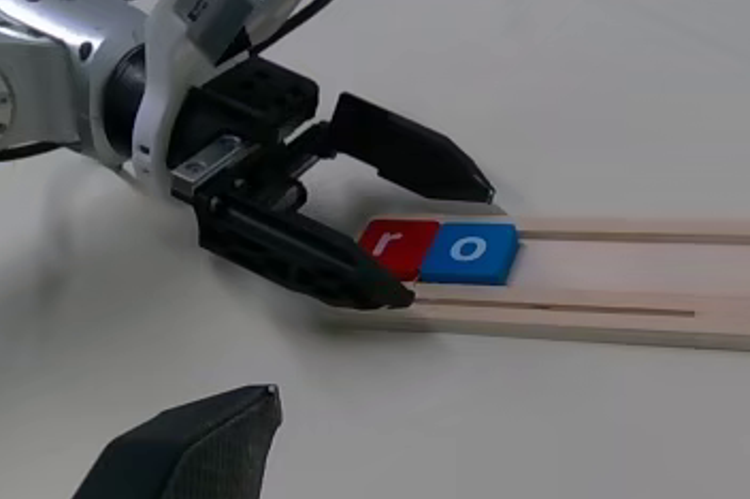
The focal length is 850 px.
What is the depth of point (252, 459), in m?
0.093
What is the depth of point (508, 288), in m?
0.292
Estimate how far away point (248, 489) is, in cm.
9.1
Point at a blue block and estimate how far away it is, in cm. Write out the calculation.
Location: (474, 252)
Endpoints: (427, 254), (514, 254)
Span in pixels = 514 - 427 = 87 px
Physical span ≈ 3.2 cm
Depth = focal length * physical span / span in pixels = 850 * 3.2 / 87 = 31.3 cm
